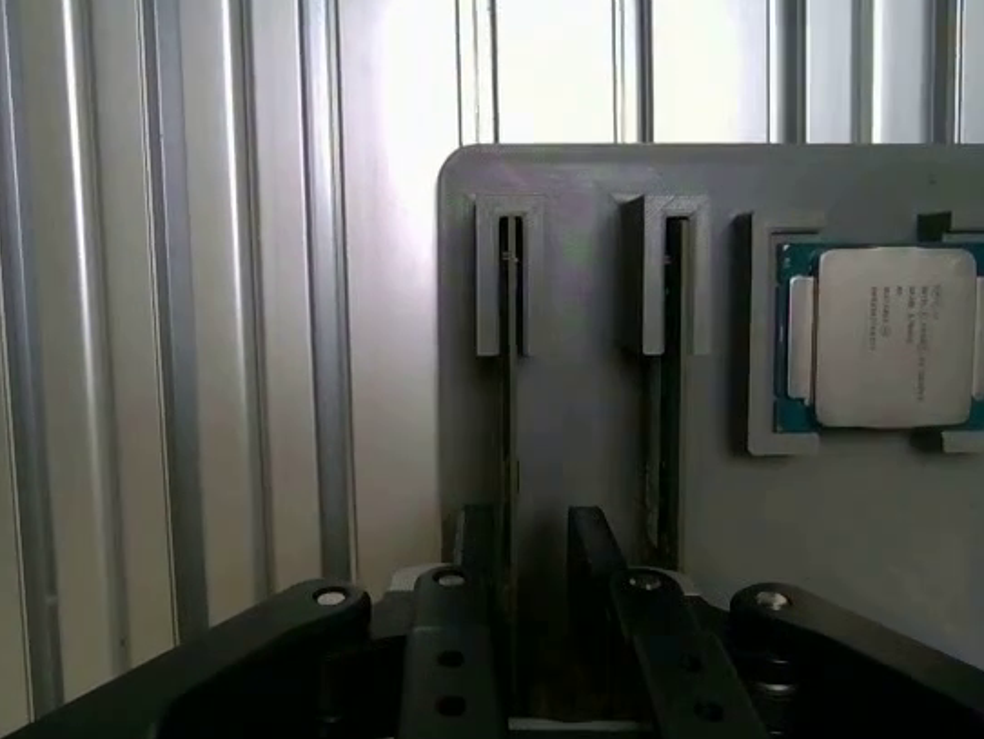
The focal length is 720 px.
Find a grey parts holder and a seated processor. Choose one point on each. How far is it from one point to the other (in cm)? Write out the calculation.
Grey parts holder: at (594, 246), depth ≈ 17.7 cm
Seated processor: at (886, 335), depth ≈ 16.6 cm
Offset in the image plane ≈ 7.0 cm
Depth offset = 17.7 − 16.6 = 1.1 cm
Total distance = √(offset in the image plane² + depth offset²) = √(7.0² + 1.1²) = 7.1 cm
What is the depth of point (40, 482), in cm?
18.9
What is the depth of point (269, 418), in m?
0.187
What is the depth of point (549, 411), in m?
0.179
